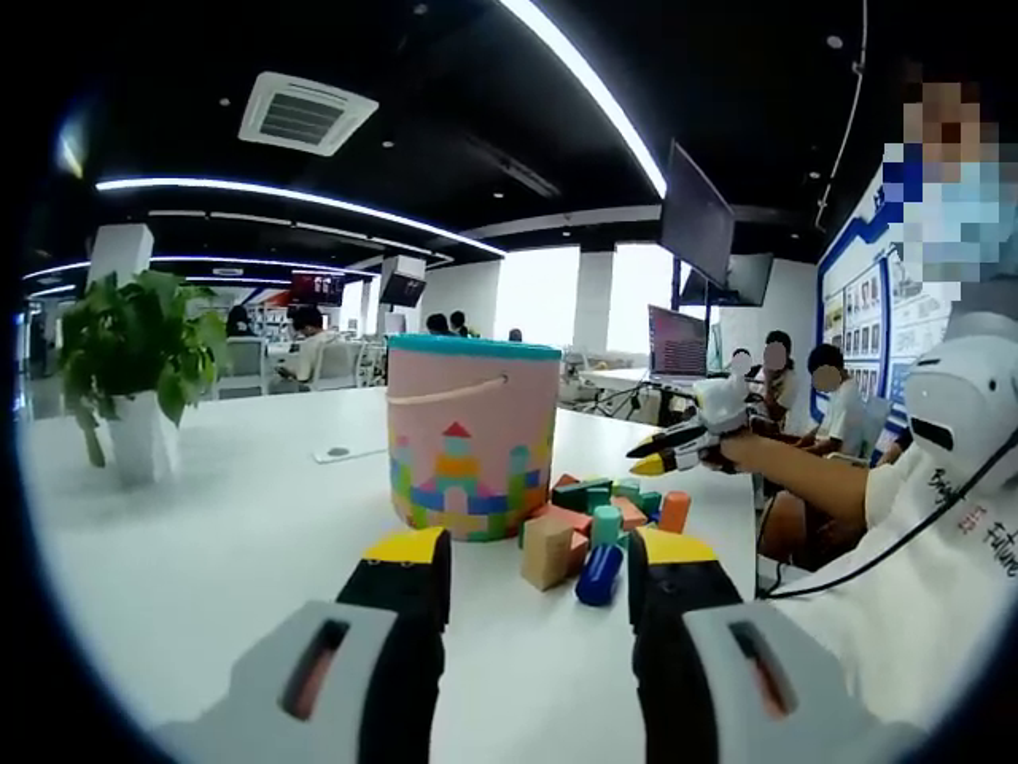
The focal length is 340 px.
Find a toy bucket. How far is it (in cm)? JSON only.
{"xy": [471, 401], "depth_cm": 29.4}
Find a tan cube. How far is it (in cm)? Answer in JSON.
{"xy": [546, 534], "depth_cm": 24.4}
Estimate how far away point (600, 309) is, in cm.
495.0
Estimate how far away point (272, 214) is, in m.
3.324
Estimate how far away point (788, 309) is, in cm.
344.3
